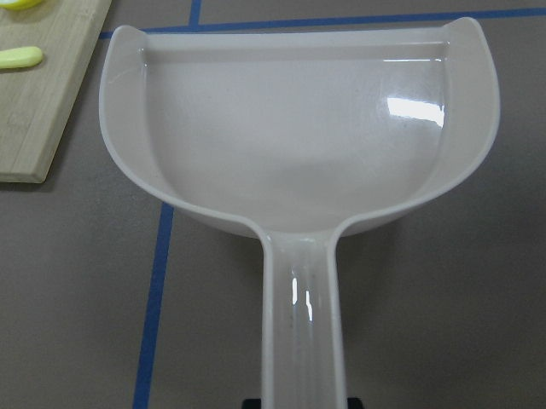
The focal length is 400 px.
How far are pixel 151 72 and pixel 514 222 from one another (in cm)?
27.0

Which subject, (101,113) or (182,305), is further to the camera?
(182,305)

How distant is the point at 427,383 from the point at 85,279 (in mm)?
243

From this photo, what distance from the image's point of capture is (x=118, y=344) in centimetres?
26.8

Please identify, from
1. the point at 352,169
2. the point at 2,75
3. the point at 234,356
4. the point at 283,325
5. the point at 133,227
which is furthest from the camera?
the point at 2,75

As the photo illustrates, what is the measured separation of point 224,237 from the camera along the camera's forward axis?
29.5 centimetres

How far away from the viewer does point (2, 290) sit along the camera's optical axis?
290 millimetres

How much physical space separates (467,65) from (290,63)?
0.105 m

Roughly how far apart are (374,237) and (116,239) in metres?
0.192

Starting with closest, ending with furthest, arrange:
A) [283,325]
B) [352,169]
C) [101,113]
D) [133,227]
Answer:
1. [283,325]
2. [101,113]
3. [352,169]
4. [133,227]

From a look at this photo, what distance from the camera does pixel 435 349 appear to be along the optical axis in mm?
252

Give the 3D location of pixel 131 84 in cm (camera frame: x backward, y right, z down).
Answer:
(-23.5, -8.4, -7.2)

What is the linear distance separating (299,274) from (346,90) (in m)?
0.148

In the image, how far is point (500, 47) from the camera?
35.1 centimetres

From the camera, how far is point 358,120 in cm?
24.8

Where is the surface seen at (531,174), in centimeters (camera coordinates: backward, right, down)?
(-29.8, 19.4, -2.5)

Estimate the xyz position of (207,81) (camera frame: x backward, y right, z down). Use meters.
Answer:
(-0.254, -0.042, -0.080)

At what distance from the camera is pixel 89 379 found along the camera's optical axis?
26.0 cm

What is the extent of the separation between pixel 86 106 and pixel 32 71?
6.2 cm

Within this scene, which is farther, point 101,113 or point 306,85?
point 306,85

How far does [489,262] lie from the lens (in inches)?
10.75

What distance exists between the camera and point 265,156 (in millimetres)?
244

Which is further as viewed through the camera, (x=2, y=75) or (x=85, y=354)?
(x=2, y=75)
